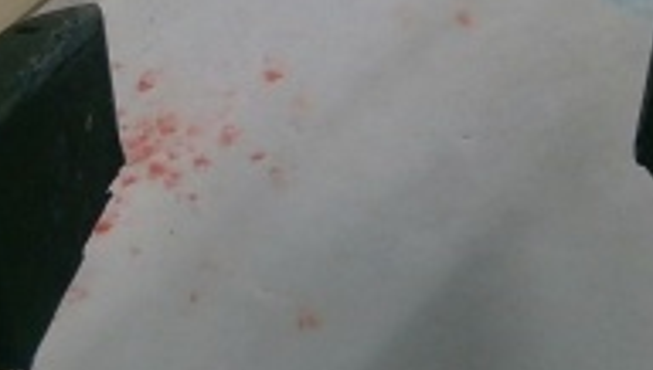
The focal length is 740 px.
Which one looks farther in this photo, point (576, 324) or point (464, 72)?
point (464, 72)

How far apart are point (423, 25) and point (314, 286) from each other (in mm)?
64

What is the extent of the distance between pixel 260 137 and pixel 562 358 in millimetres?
76

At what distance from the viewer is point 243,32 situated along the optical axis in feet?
0.582

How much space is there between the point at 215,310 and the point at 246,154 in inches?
1.35

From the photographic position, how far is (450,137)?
153 mm

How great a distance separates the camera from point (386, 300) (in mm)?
142

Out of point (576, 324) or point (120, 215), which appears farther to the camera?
point (120, 215)

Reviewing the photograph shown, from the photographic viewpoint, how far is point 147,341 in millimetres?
151

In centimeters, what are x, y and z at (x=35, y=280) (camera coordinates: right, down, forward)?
(-3.2, 1.0, 8.4)

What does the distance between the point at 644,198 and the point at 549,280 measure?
0.079 feet

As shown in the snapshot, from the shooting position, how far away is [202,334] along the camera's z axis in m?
0.149

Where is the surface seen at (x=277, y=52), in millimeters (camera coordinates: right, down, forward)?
(-12, -32, 173)

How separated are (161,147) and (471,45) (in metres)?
0.074

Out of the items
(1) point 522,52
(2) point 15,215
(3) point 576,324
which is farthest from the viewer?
(1) point 522,52

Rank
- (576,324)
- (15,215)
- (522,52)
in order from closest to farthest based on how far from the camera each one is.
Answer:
(15,215), (576,324), (522,52)

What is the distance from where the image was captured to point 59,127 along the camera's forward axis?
0.295 feet

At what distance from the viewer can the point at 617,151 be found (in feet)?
0.469

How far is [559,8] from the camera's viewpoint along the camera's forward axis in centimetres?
15.9

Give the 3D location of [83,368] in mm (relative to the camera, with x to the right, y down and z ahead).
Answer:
(-48, 36, 152)

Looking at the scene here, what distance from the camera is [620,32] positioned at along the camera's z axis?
153mm

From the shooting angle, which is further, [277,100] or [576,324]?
[277,100]

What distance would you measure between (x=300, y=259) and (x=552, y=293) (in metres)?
0.048
